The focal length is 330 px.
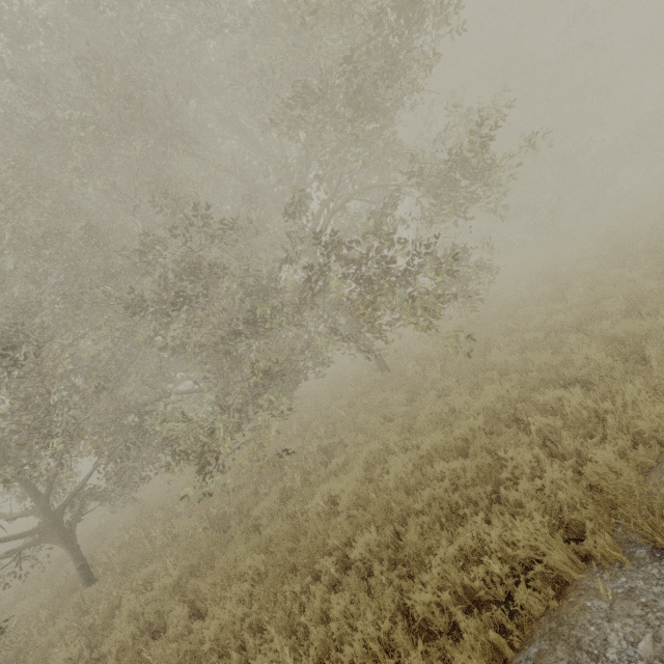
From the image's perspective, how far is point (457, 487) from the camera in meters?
5.57

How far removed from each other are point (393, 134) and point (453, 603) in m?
10.9

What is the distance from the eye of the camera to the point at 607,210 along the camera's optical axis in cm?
1911

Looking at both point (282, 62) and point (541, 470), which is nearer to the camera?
point (541, 470)

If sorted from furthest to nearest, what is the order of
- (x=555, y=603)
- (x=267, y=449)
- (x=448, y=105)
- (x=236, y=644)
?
1. (x=267, y=449)
2. (x=448, y=105)
3. (x=236, y=644)
4. (x=555, y=603)

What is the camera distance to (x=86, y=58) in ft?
24.0

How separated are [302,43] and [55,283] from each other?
10.2 m

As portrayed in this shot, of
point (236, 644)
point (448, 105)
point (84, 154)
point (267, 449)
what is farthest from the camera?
point (267, 449)

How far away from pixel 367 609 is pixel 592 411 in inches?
164

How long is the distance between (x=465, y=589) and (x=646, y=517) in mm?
2038

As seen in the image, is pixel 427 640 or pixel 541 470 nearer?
pixel 427 640

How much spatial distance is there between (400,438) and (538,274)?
9.29 metres

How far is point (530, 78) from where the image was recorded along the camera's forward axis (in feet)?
55.9

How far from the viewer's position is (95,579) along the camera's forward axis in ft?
28.3

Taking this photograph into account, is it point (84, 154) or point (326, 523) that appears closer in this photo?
point (326, 523)

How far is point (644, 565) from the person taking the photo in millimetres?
2805

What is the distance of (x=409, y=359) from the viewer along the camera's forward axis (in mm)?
11781

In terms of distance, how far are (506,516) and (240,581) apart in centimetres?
462

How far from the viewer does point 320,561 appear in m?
5.31

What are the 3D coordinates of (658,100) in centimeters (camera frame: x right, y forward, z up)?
(1993, 2028, 1417)

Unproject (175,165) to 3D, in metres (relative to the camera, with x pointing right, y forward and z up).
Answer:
(-4.95, 10.52, 5.28)

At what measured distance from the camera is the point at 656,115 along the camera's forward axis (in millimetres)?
19562

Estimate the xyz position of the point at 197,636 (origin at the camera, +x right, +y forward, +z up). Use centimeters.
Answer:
(-199, 491, -450)
